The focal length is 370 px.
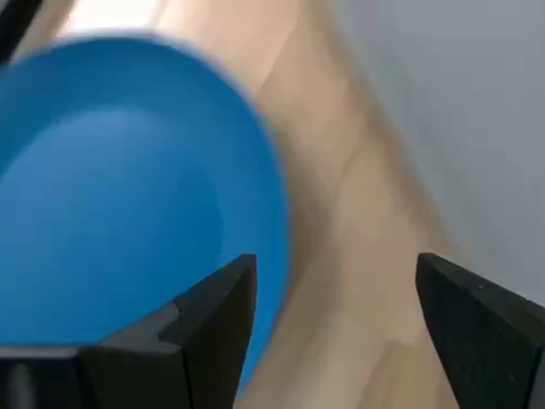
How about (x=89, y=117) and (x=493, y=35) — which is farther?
(x=89, y=117)

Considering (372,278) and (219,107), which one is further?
(219,107)

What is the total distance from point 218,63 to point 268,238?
116mm

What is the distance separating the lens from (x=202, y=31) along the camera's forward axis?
0.242 m

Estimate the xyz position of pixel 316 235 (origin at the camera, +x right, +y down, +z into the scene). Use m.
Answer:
(0.024, 0.017, 0.196)

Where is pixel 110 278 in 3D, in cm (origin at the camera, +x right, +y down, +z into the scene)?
(-9.4, 4.4, 22.3)

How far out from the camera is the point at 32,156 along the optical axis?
0.821ft

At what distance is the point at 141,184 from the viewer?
0.753 feet

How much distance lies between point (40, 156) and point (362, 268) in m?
0.214

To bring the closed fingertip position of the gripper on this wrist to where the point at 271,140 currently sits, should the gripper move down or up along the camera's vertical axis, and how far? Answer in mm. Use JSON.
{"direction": "up", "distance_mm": 54}

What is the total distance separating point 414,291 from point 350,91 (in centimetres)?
11.5

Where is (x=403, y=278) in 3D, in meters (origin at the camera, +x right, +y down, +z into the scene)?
(0.066, 0.037, 0.179)

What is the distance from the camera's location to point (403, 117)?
0.194m

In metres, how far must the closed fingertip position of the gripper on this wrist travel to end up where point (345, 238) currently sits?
0.085

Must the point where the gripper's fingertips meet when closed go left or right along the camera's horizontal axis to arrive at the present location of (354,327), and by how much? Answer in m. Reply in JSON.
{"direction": "right", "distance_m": 0.021}

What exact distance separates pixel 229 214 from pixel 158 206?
0.046 m

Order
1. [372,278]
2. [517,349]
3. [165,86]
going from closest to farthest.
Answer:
[517,349]
[372,278]
[165,86]

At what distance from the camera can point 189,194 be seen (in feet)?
0.720

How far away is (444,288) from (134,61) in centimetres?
22.5

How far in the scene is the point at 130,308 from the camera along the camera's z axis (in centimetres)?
21.7

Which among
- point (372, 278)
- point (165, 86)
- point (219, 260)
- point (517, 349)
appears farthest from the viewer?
point (165, 86)

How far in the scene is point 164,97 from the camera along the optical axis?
0.234 metres

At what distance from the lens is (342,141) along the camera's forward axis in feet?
0.662

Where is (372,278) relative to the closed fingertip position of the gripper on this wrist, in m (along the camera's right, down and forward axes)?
(0.031, 0.018, 0.075)

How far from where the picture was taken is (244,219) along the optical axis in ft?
0.676

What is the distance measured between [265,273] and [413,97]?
0.406 feet

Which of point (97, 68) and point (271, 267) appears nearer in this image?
point (271, 267)
